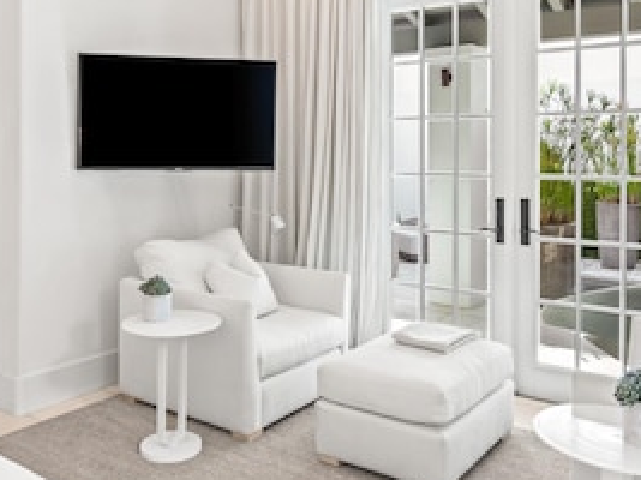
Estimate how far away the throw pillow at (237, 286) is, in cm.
367.5
